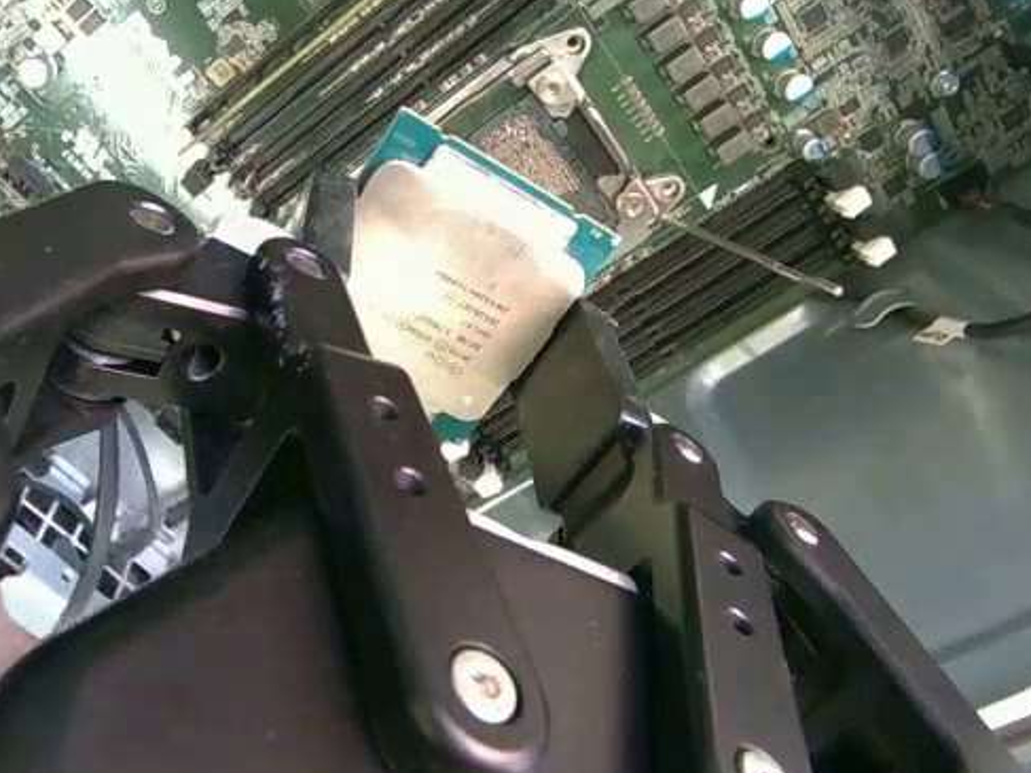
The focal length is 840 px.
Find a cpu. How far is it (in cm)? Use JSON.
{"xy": [475, 276], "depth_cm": 14.5}
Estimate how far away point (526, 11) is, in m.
0.238
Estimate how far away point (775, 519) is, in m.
0.112
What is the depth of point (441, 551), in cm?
7.2
